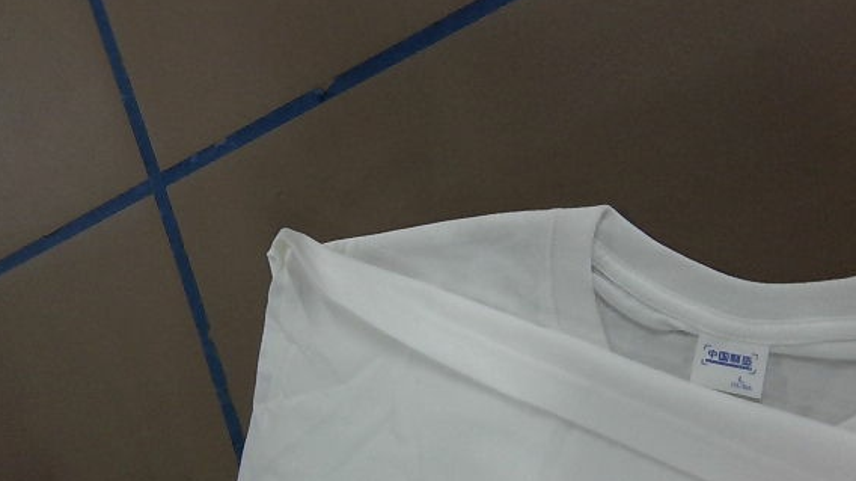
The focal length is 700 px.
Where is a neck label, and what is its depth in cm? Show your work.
Location: (731, 367)
Edges: (724, 391), (734, 341)
Apparent size = sqrt((734 - 724)^2 + (391 - 341)^2) = 51 px
True size ≈ 2.4 cm
Distance = focal length * true size / apparent size = 700 * 2.4 / 51 = 32.9 cm
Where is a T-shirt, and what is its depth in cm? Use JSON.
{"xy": [526, 415], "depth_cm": 35.4}
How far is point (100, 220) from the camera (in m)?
0.451
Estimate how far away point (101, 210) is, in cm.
45.0
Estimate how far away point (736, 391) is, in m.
0.320
